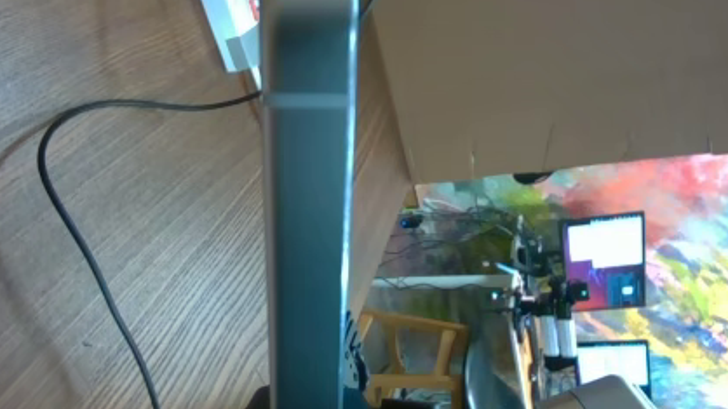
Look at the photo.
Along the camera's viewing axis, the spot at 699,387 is 2815 mm out.
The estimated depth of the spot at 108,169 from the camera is 353 mm.
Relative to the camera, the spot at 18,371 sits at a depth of 283 mm.
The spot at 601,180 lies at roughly 2453 mm from the camera.
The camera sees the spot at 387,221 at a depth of 859 mm.
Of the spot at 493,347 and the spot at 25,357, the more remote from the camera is the spot at 493,347.
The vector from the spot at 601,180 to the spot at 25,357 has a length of 2467 mm.
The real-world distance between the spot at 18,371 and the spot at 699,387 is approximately 3194 mm.
